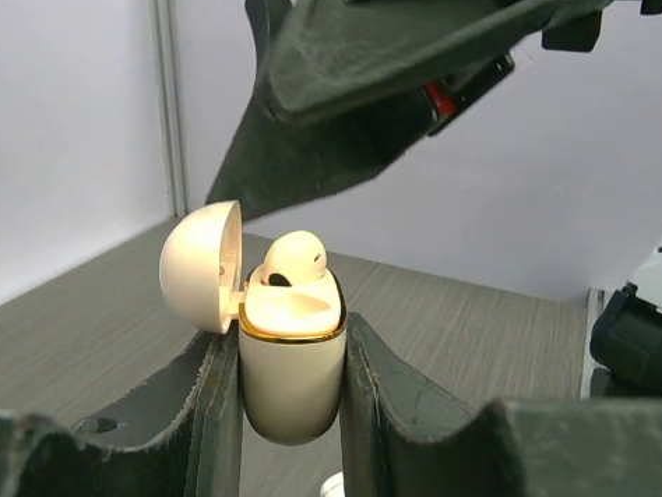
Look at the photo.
1. what is distance of the case @ (293, 379) to the camera
Measure in cm.
~10.9 cm.
2. If you measured straight from the case @ (293, 379) to the surface at (583, 99) with a ruler, what would you get (cm)?
~70.7 cm.
3. From the surface at (20, 362), how far is the surface at (280, 351) (cm)?
~60.4 cm.
4. Find how much deeper the surface at (137, 129) is than the surface at (583, 99) in this image. Measure in cm.
~22.0 cm.
